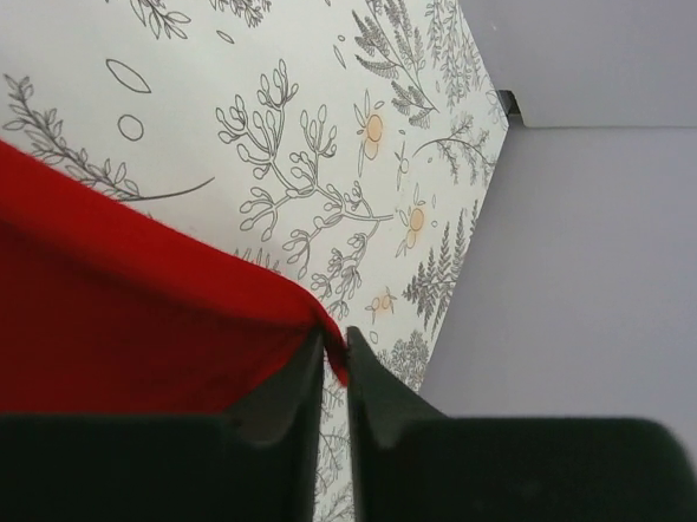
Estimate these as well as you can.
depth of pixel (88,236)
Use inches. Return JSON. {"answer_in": 3.9}
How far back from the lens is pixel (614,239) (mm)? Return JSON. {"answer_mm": 290}
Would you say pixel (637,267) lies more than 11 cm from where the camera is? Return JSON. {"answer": true}
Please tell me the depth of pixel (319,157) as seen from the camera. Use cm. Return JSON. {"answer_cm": 16.6}
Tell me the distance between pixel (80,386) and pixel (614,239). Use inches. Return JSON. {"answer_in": 11.6}
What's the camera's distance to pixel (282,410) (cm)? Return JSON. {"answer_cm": 8.3}
